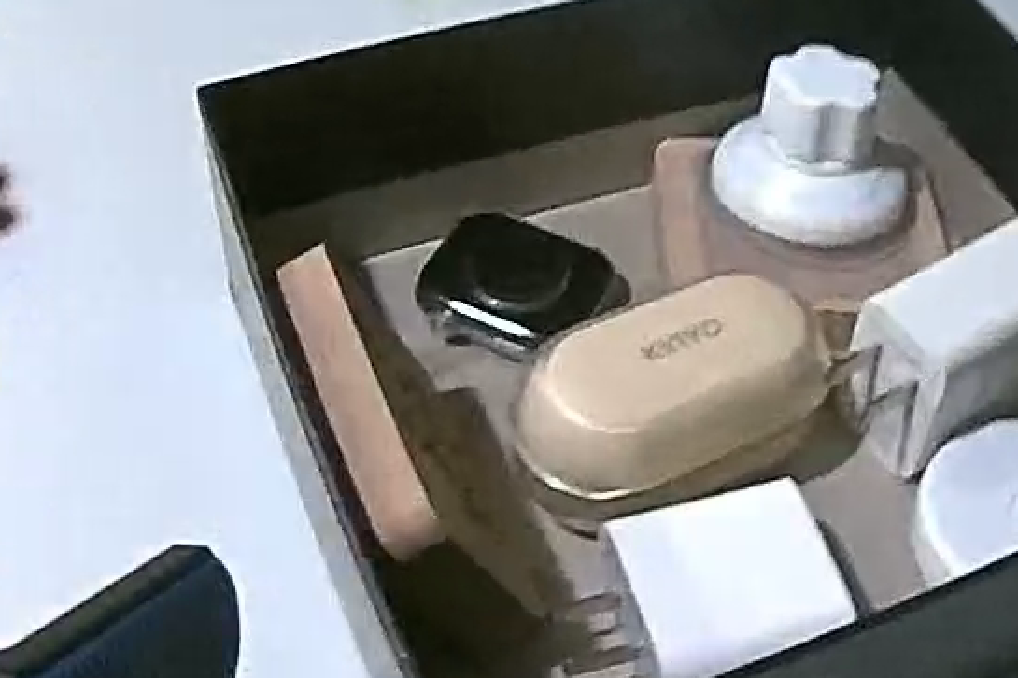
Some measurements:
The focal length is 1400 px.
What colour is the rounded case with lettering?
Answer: The case is beige.
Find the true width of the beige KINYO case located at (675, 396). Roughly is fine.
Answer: 4 centimeters or so.
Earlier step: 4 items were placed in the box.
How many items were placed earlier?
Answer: 4 items
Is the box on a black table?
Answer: No, the box is on a white surface.
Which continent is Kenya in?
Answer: Africa
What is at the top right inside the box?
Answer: It is a white knob-like object with a ridged top and a round base.
